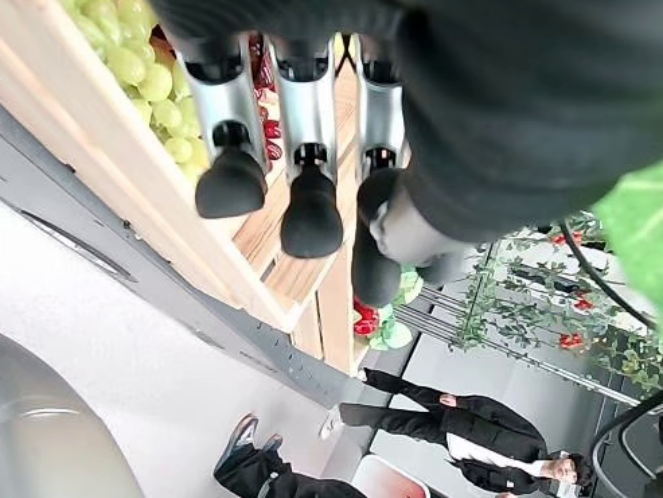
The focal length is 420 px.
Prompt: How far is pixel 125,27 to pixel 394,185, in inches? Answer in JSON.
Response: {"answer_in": 11.7}

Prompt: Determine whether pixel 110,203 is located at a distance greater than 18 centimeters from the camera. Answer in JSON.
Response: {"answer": true}

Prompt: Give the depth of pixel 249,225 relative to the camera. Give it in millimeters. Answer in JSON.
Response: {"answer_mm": 495}

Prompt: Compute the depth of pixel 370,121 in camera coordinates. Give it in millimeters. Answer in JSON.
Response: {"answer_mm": 125}

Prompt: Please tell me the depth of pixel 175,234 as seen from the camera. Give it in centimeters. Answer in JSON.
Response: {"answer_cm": 38.6}

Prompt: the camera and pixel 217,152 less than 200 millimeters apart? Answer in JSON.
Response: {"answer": true}

